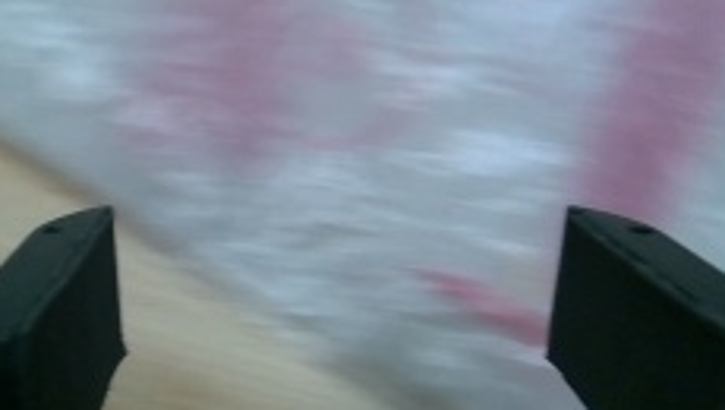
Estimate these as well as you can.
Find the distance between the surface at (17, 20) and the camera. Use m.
About 0.161 metres
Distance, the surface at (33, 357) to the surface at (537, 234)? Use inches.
About 4.4 inches
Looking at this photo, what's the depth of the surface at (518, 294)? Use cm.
About 14.5 centimetres
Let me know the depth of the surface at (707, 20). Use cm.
About 17.7 centimetres
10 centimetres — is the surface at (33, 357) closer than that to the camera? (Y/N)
Y
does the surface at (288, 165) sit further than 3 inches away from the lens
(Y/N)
Y
